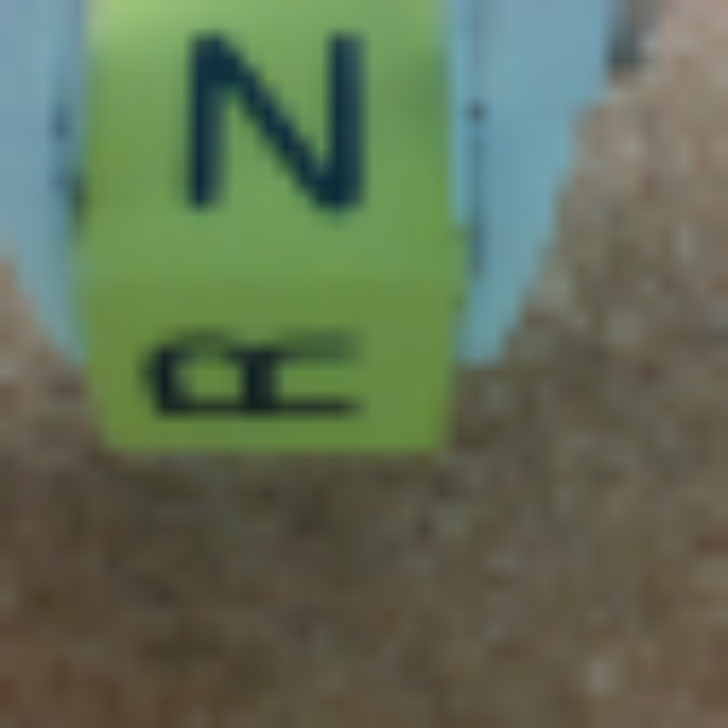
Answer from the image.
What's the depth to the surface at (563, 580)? 0.203 metres
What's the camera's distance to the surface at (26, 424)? 0.212 metres
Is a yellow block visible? yes
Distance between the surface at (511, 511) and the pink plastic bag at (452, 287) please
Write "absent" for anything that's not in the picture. absent
